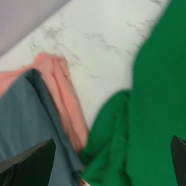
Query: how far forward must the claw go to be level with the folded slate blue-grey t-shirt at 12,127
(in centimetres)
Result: 13.2 centimetres
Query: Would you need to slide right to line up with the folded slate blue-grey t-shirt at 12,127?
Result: no
